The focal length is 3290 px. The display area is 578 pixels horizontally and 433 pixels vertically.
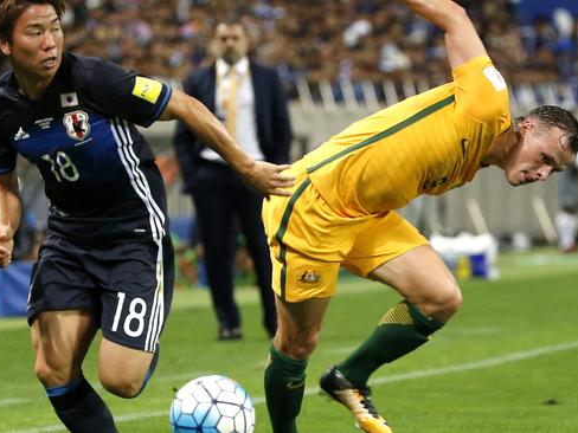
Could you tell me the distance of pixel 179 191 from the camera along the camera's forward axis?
50.3 m

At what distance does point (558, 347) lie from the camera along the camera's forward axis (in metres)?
26.3

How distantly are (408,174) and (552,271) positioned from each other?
111 feet

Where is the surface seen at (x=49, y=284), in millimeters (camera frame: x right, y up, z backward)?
(-1055, -299, -14476)

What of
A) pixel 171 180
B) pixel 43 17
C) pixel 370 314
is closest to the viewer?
pixel 43 17

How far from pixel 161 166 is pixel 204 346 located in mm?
20180

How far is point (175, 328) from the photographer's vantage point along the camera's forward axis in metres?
30.9

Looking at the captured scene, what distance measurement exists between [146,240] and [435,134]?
1562 millimetres

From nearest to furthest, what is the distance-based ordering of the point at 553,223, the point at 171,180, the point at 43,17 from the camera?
the point at 43,17 < the point at 171,180 < the point at 553,223

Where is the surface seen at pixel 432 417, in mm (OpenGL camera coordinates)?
(814, -1135, -18633)

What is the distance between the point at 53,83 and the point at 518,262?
42.7 m

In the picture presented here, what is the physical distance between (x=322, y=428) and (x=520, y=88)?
57.0 m

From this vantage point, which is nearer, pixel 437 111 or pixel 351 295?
pixel 437 111

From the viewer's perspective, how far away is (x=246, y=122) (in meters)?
27.3

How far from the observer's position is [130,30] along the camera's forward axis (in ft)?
214

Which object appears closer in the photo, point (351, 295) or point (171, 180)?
point (351, 295)

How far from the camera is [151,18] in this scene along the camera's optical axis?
221 feet

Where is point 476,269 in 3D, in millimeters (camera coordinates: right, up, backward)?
(2581, -725, -45305)

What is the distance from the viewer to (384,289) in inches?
1618

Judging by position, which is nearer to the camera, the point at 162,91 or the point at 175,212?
the point at 162,91

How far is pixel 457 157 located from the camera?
15.4 metres

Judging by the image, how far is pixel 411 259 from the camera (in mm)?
15928

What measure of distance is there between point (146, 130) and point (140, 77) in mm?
45255
